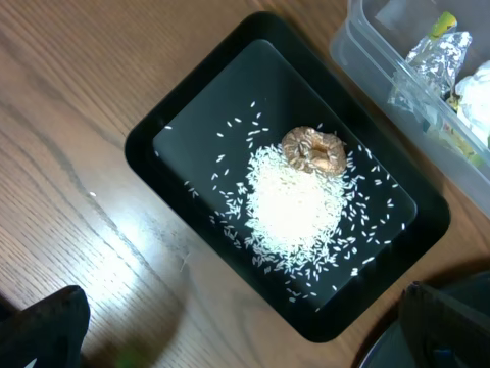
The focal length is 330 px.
How close are the fingertips to the black tray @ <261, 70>, distance-wise, in inches? 10.7 inches
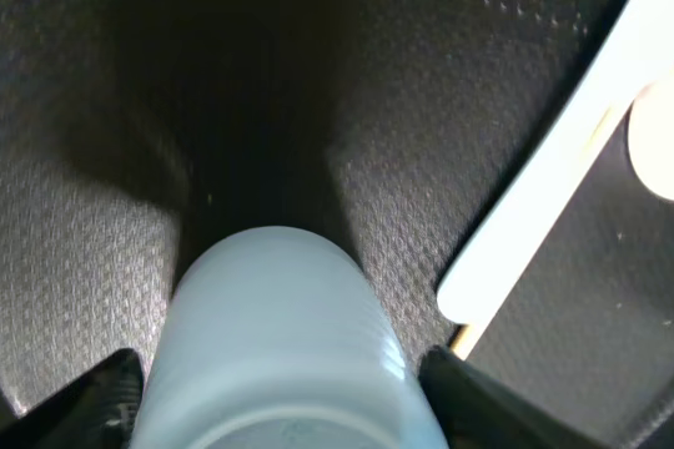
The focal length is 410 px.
How close are the fingertips to the pale blue cup, distance-wise, in inches? 1.3 inches
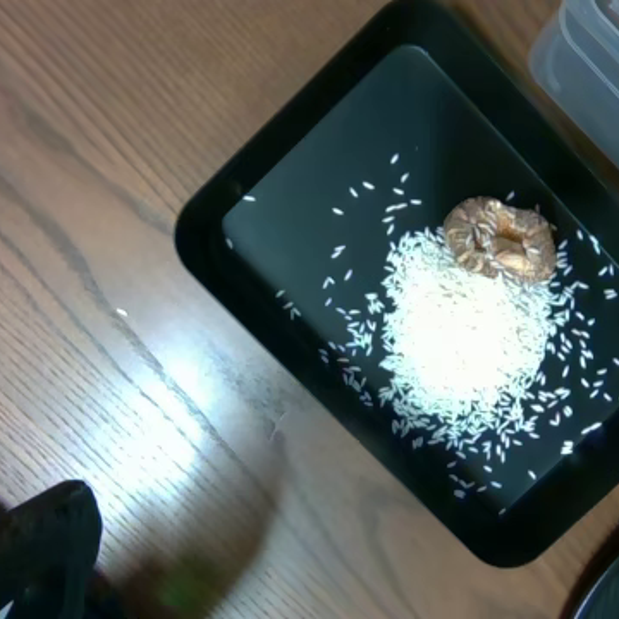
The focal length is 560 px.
How close are the fingertips to the black tray @ <415, 109>, distance-wise, in inches? 10.5 inches
